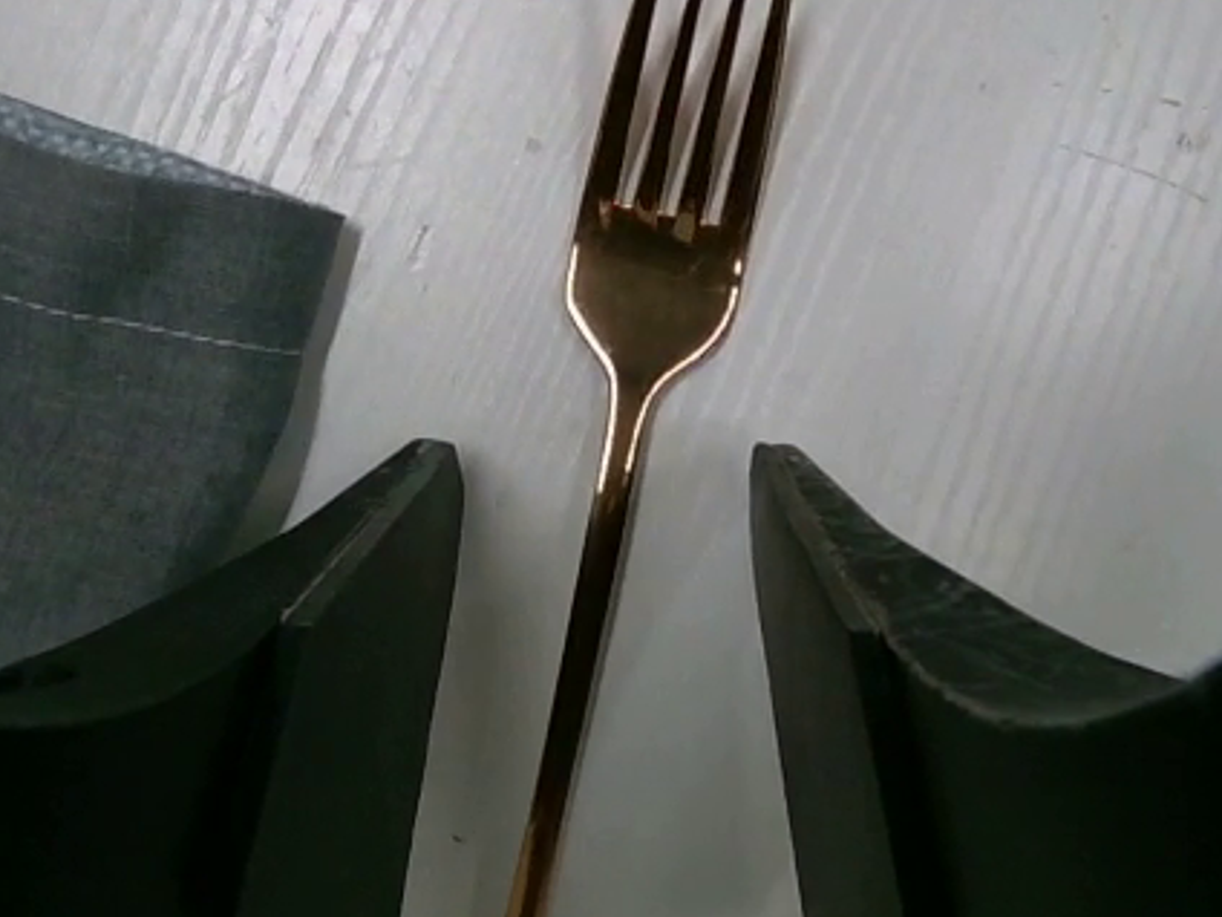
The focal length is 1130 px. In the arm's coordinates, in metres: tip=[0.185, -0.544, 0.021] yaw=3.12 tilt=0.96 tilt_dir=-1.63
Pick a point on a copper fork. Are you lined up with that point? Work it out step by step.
Copper fork: pixel (664, 252)
Where the gripper would land if lowered straight down: (597, 464)
Offset right in the picture ≈ 0.008 m
Offset up in the picture ≈ 0.028 m
Picture right, in the arm's axes = (cos(yaw), sin(yaw)) = (cos(3.12), sin(3.12)) = (-1.000, 0.022)
Picture up, in the arm's axes = (-sin(yaw), cos(yaw)) = (-0.022, -1.000)
Move = offset right × picture right + offset up × picture up = 0.008 × (-1.000, 0.022) + 0.028 × (-0.022, -1.000) = (-0.009, -0.028) m
New position = tip + move = (0.185, -0.544) + (-0.009, -0.028) = (0.176, -0.572) m
Length of the move = √((-0.009)² + (-0.028)²) = 0.029 m
Lined up (within 0.02 m)? 0.029 ≥ 0.02, so no
